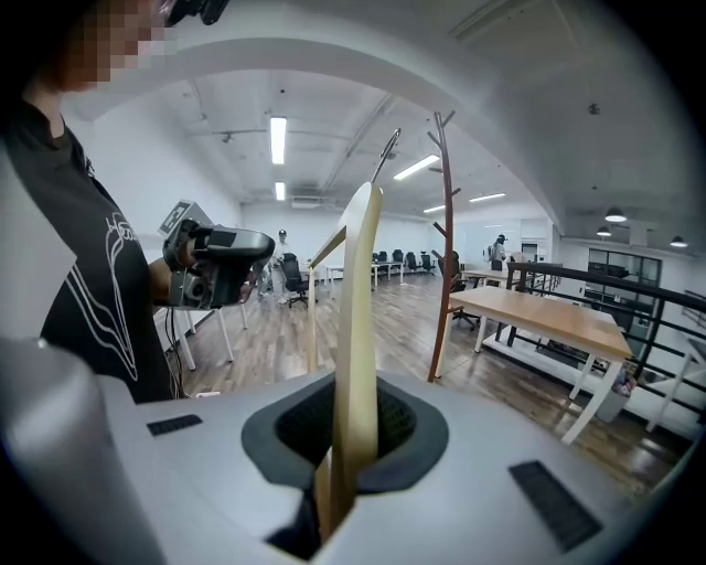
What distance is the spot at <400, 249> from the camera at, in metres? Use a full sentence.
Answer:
Along the camera's viewing axis, the spot at <400, 249> is 6.72 m out.
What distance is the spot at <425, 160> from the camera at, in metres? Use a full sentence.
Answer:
Along the camera's viewing axis, the spot at <425, 160> is 2.48 m out.
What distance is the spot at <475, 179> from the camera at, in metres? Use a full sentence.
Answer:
Along the camera's viewing axis, the spot at <475, 179> is 4.16 m out.
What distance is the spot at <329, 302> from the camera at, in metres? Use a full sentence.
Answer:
Along the camera's viewing axis, the spot at <329, 302> is 3.59 m out.
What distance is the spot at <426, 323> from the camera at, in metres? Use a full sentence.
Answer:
Along the camera's viewing axis, the spot at <426, 323> is 2.35 m out.
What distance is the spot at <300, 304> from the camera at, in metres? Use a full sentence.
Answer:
Along the camera's viewing axis, the spot at <300, 304> is 3.54 m out.
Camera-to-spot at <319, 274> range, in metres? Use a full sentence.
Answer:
The distance between the lens and the spot at <319, 274> is 5.62 m.
